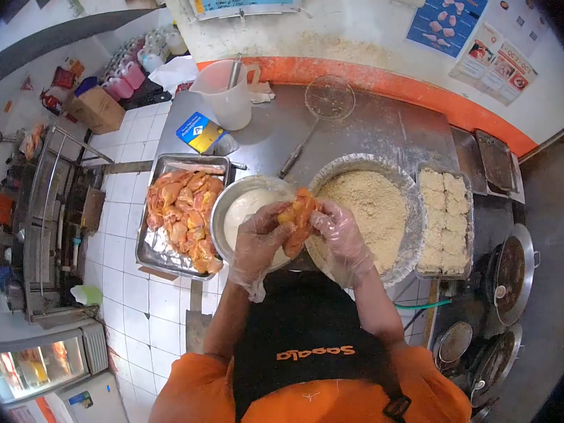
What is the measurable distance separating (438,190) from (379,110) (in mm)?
362

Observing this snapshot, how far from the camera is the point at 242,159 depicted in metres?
0.660

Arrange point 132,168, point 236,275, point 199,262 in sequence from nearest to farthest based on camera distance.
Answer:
point 236,275
point 199,262
point 132,168

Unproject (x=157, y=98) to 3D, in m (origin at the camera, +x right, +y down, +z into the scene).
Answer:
(-1.218, -1.121, 1.654)

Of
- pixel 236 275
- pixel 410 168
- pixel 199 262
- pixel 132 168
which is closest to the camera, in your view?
pixel 236 275

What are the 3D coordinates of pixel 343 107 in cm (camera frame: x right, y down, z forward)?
(21.8, -36.5, 67.8)

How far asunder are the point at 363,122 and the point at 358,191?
0.294 meters

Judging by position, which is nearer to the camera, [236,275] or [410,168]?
[236,275]

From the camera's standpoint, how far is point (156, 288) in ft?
4.592

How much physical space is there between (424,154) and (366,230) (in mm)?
404

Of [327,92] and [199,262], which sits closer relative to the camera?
[199,262]

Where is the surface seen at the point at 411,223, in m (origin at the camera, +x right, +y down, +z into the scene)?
(0.369, 0.033, 0.537)

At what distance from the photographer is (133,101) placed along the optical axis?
1672 millimetres

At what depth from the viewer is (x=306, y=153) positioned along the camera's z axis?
0.669 meters

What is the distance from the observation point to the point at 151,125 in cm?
165.1

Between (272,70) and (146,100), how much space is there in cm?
179.6

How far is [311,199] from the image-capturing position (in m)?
0.338

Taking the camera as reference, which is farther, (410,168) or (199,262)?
(410,168)

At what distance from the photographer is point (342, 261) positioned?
34.0 centimetres

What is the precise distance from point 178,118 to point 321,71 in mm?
541

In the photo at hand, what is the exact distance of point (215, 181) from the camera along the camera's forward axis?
2.015 ft

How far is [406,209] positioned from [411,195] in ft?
0.172

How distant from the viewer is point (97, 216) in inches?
60.01
